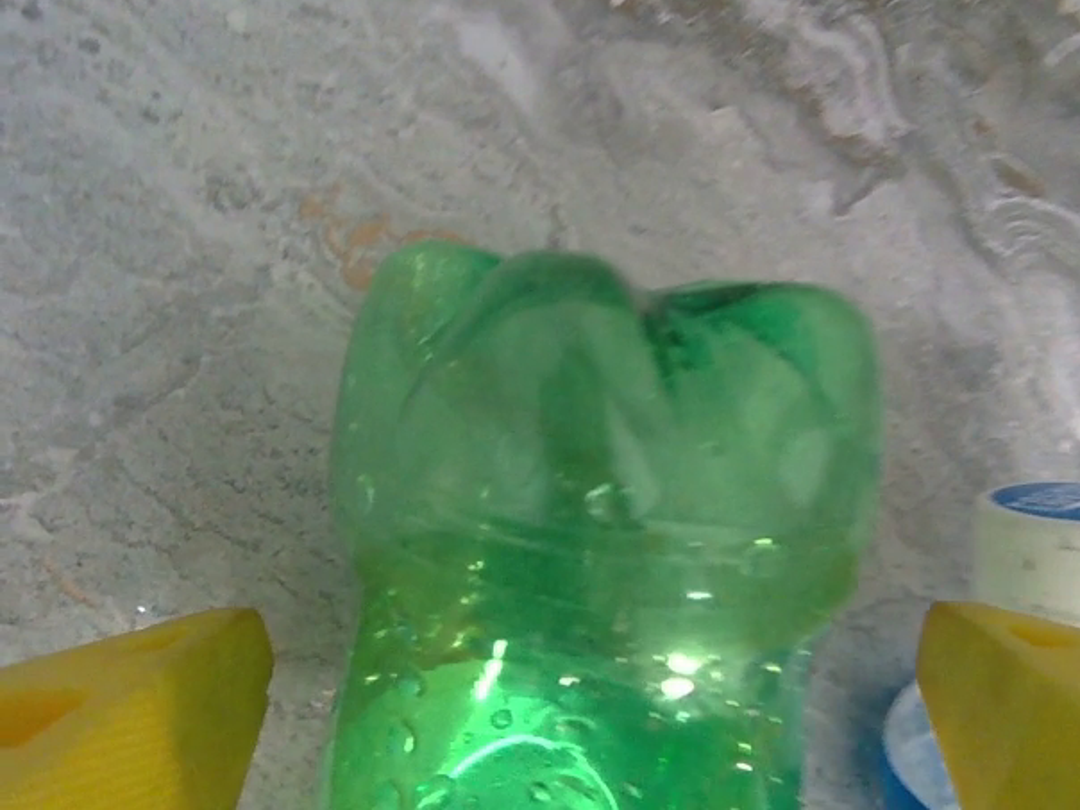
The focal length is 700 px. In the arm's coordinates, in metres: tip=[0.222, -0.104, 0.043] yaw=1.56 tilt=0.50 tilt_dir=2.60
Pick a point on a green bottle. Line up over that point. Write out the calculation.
Green bottle: pixel (605, 483)
Going straight down, the gripper lands at: (590, 645)
Offset right in the picture ~ -0.006 m (measured parallel to the ground, though from here the point appears right of the landing spot)
Offset up in the picture ~ 0.027 m
Picture right, in the arm's axes = (cos(yaw), sin(yaw)) = (cos(1.56), sin(1.56)) = (0.011, 1.000)
Picture up, in the arm's axes = (-sin(yaw), cos(yaw)) = (-1.000, 0.011)
Move = offset right * picture right + offset up * picture up = -0.006 * (0.011, 1.000) + 0.027 * (-1.000, 0.011) = (-0.027, -0.006) m
Goal = tip + move = (0.222, -0.104) + (-0.027, -0.006) = (0.195, -0.110) m
Length of the move = sqrt((-0.027)**2 + (-0.006)**2) = 0.028 m
Already lined up (within 0.02 m)? 0.028 >= 0.02, so no
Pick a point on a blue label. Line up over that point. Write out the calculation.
Blue label: pixel (1066, 501)
Going straight down, the gripper lands at: (590, 645)
Offset right in the picture ~ 0.079 m
Offset up in the picture ~ 0.016 m
Picture right, in the arm's axes = (cos(yaw), sin(yaw)) = (cos(1.56), sin(1.56)) = (0.011, 1.000)
Picture up, in the arm's axes = (-sin(yaw), cos(yaw)) = (-1.000, 0.011)
Move = offset right * picture right + offset up * picture up = 0.079 * (0.011, 1.000) + 0.016 * (-1.000, 0.011) = (-0.015, 0.079) m
Goal = tip + move = (0.222, -0.104) + (-0.015, 0.079) = (0.207, -0.025) m
Length of the move = sqrt((-0.015)**2 + 0.079**2) = 0.080 m
Already lined up (within 0.02 m)? 0.080 >= 0.02, so no
